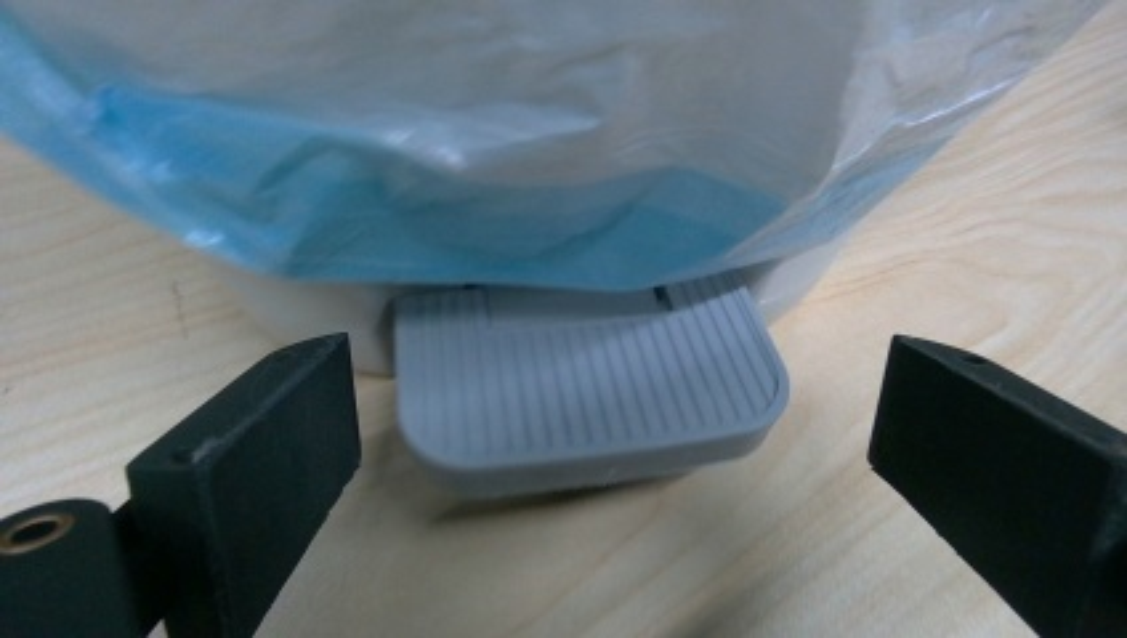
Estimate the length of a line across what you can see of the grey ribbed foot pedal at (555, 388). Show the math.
True size ≈ 6.9 cm
Edge pixels: (396, 397), (788, 377)
Apparent size = √((788 - 396)² + (397 - 377)²) = 393 px
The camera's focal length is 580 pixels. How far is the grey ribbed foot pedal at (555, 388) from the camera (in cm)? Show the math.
Distance from the camera = focal length × true size / apparent size = 580 × 6.9 / 393 = 10.2 cm
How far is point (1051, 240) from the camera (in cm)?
18.1
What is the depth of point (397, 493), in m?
0.12
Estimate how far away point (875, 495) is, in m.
0.12
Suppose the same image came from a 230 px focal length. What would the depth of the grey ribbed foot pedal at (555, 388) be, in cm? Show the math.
Distance from the camera = focal length × true size / apparent size = 230 × 6.9 / 393 = 4.0 cm
